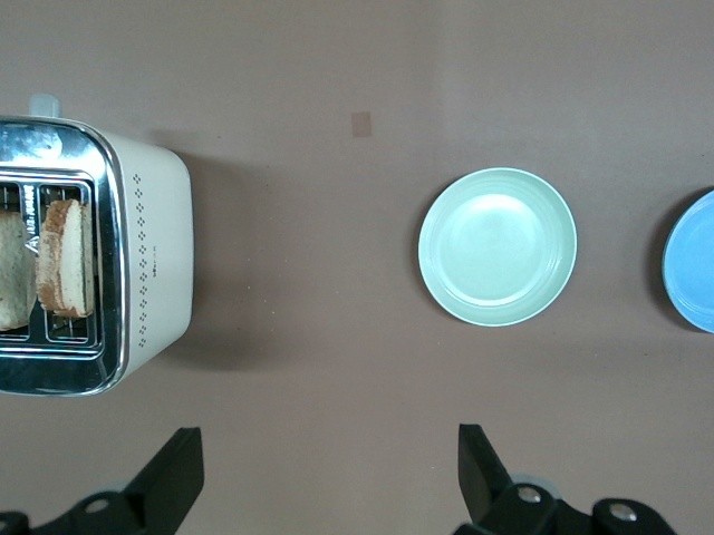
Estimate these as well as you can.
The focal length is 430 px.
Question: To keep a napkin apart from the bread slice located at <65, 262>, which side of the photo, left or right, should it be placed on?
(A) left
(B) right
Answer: (B)

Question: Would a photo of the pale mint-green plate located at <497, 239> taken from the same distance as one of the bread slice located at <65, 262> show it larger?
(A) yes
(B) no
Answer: (A)

